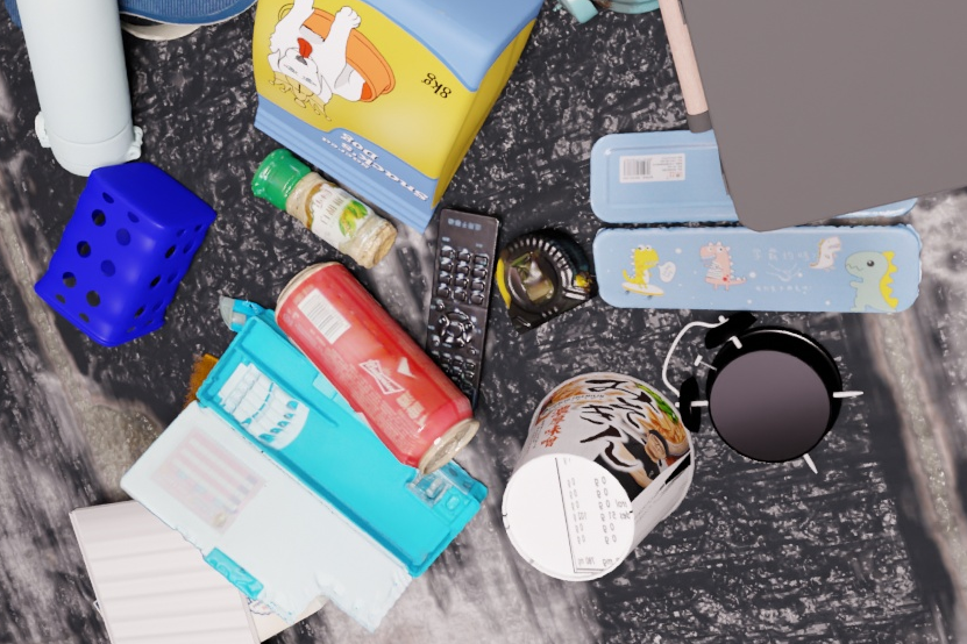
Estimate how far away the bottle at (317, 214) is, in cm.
79.5
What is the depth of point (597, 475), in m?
0.664
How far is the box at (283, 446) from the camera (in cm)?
82.7
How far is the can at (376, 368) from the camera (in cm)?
77.9
